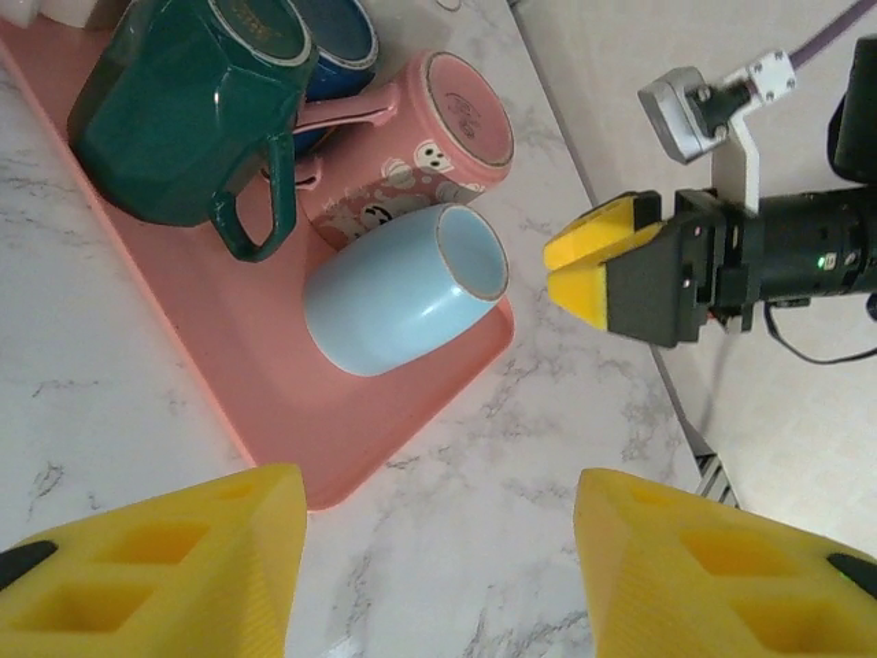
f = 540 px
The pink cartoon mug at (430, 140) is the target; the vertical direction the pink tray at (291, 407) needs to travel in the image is up.
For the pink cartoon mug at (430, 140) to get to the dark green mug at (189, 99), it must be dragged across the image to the left.
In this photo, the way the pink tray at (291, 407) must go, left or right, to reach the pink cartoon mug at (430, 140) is right.
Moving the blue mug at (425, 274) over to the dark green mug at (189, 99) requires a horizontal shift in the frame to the left.
